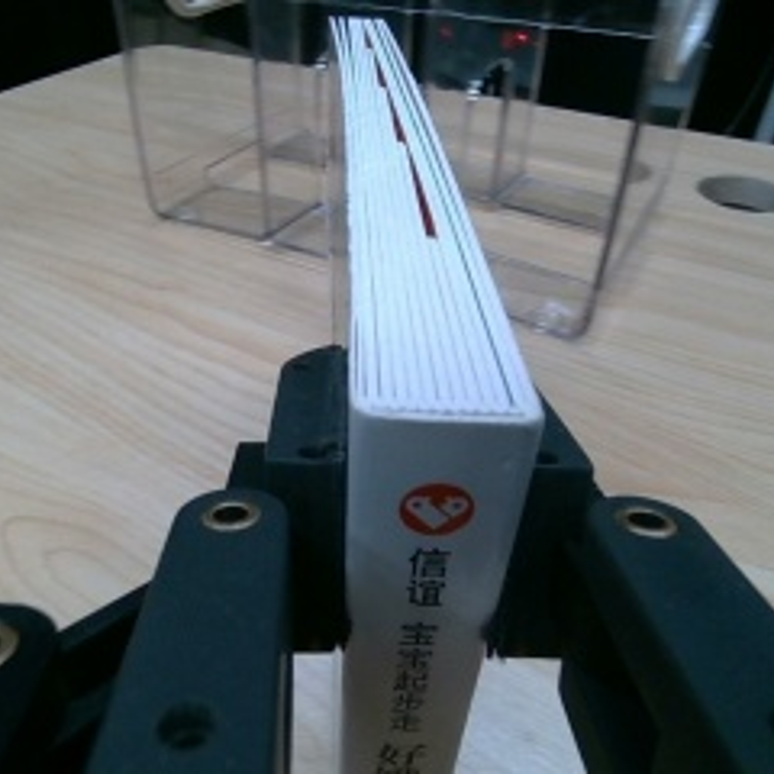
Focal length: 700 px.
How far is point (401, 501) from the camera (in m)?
0.069
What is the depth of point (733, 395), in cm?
26.0
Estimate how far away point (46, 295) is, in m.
0.328
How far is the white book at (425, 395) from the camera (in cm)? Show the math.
Physical size: about 1.7 cm
Opposite edges: (354, 397), (538, 394)
Size in the image = sqrt((538 - 354)^2 + (397 - 394)^2) = 184 px
Distance from the camera = focal length * physical size / size in the image = 700 * 1.7 / 184 = 6.5 cm
